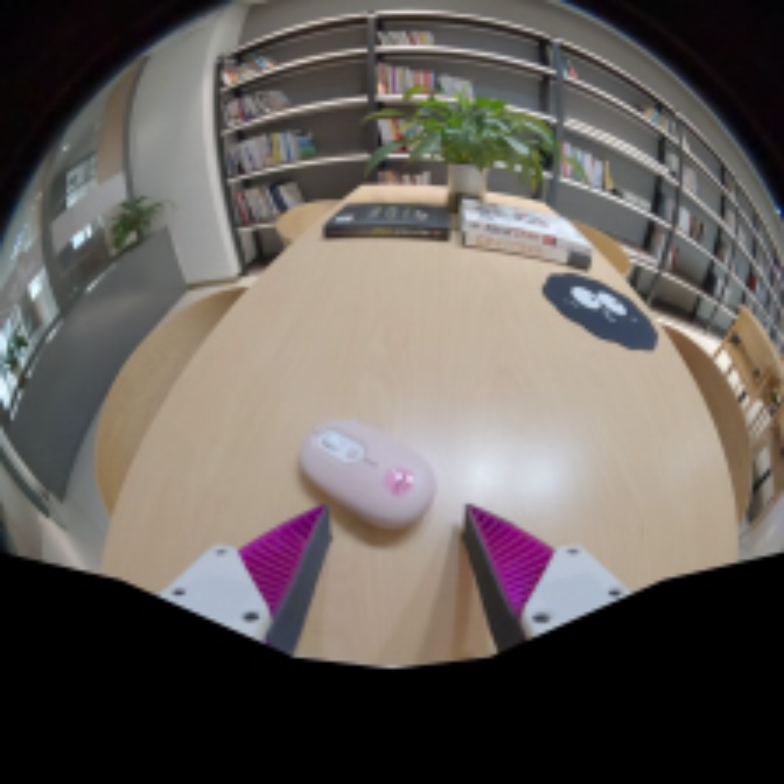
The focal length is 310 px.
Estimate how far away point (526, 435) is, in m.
0.244
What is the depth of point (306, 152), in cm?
156.3
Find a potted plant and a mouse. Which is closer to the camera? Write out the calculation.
Potted plant: at (523, 148), depth ≈ 41.9 cm
Mouse: at (383, 481), depth ≈ 18.5 cm
Depths: 18.5 < 41.9
Closer to the camera: mouse
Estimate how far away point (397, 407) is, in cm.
26.6
